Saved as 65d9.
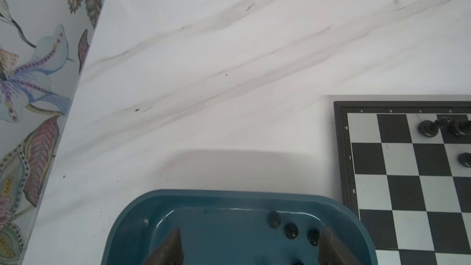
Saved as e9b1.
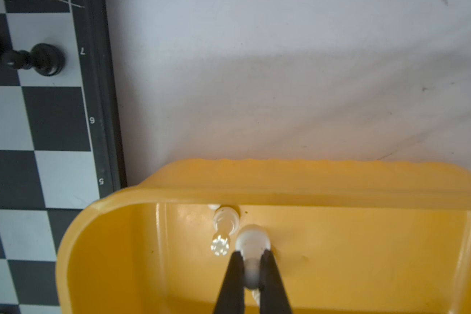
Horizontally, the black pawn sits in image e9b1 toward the left.
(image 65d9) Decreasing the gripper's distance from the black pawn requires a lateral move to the right.
